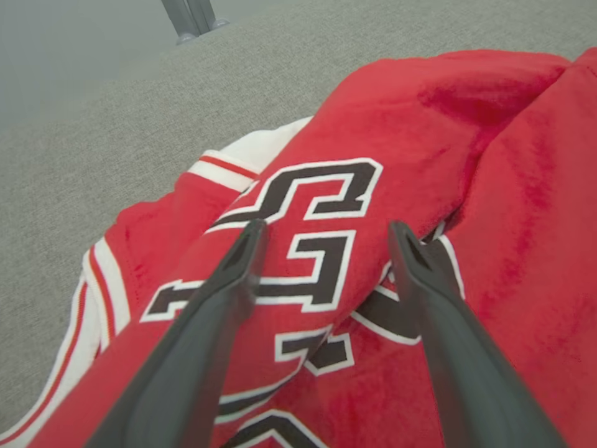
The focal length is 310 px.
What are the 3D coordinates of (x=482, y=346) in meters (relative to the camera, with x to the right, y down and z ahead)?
(0.039, 0.026, 0.061)

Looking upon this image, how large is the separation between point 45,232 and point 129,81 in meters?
0.146

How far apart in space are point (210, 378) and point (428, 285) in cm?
5.7

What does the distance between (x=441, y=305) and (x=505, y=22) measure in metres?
0.272

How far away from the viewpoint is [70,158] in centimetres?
21.6

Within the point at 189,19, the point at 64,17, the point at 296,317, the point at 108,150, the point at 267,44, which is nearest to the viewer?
the point at 296,317

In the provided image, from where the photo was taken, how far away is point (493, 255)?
0.120 metres

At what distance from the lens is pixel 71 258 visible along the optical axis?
0.570 ft

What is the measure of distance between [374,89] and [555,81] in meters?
0.102

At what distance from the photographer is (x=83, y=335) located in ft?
0.476

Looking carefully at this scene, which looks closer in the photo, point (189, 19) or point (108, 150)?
point (108, 150)

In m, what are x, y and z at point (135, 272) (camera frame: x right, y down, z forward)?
(-0.074, 0.022, 0.143)

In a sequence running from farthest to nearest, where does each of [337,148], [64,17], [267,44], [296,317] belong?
[64,17] → [267,44] → [337,148] → [296,317]

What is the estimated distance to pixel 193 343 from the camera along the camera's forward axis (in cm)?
6.8

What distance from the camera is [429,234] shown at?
0.404 ft

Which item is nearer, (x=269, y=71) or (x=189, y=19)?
(x=269, y=71)

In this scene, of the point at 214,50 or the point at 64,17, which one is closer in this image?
the point at 214,50

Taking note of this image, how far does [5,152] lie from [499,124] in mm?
343

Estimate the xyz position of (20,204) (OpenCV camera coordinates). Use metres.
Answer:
(-0.182, -0.013, 0.202)

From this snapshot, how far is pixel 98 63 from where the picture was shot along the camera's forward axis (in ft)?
1.646

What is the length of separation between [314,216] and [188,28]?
22.96 inches

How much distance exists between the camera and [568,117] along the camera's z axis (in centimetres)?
13.4

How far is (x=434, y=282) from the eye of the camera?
78 mm
